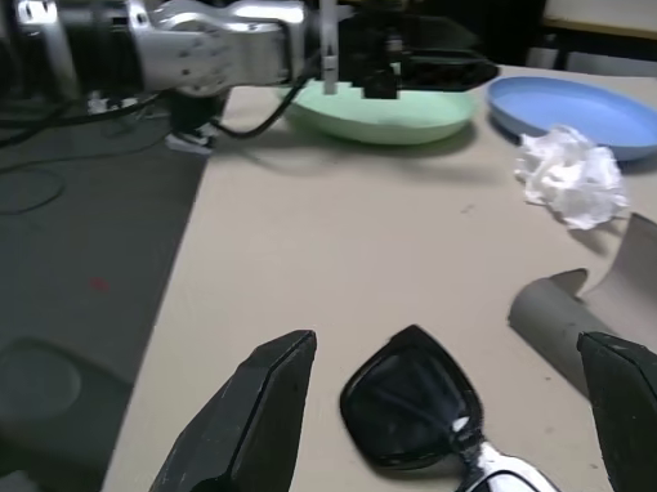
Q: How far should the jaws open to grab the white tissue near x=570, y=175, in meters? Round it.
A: 0.07 m
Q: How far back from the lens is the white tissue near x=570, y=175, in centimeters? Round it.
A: 37 cm
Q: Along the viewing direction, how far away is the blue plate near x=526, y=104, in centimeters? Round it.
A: 56 cm
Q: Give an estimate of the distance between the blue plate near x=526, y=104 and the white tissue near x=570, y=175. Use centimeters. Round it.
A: 22 cm
